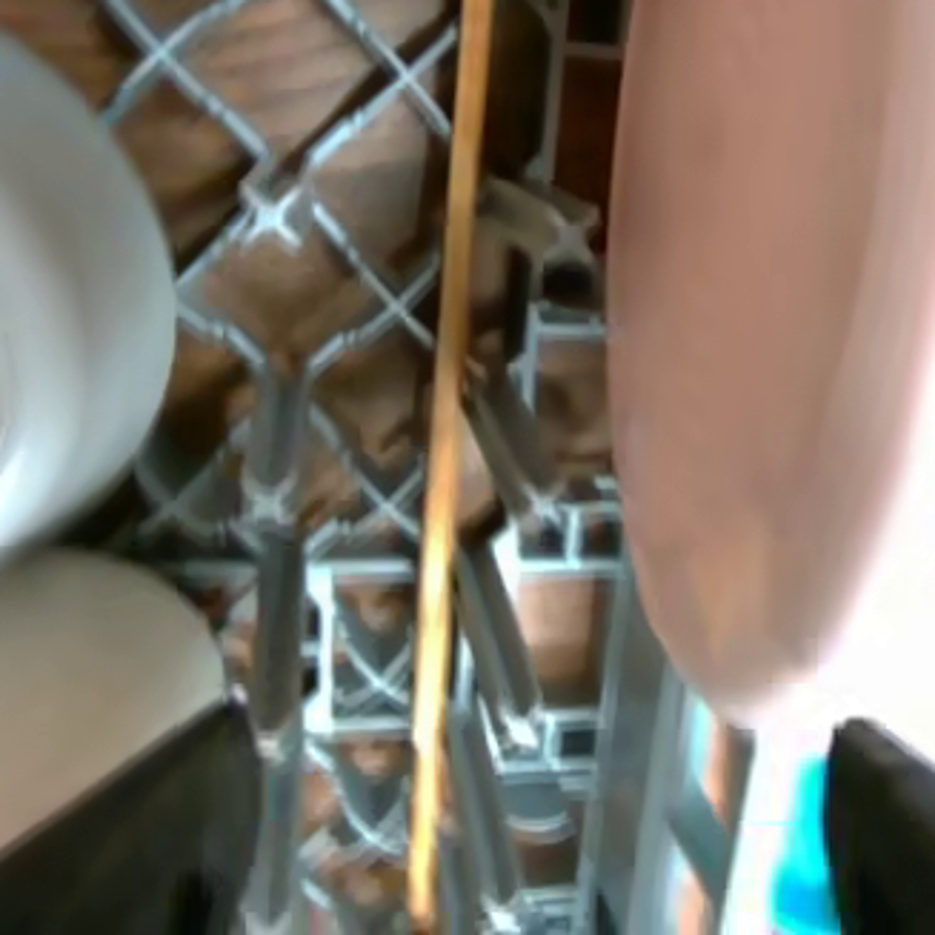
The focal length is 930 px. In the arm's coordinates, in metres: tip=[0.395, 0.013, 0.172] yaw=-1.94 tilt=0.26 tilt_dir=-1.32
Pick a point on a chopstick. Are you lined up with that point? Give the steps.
Chopstick: pixel (450, 396)
Spot straight below the gripper: (410, 365)
Error right in the image ≈ 0.009 m
Error up in the image ≈ -0.004 m
Image right, in the arm's axes = (cos(yaw), sin(yaw)) = (cos(-1.94), sin(-1.94)) = (-0.361, -0.933)
Image up, in the arm's axes = (-sin(yaw), cos(yaw)) = (0.933, -0.361)
Move = error right × image right + error up × image up = 0.009 × (-0.361, -0.933) + (-0.004) × (0.933, -0.361) = (-0.007, -0.007) m
Target = tip + move = (0.395, 0.013) + (-0.007, -0.007) = (0.388, 0.006) m
Length of the move = √((-0.007)² + (-0.007)²) = 0.010 m
Lined up (within 0.02 m)? 0.010 < 0.02, so yes
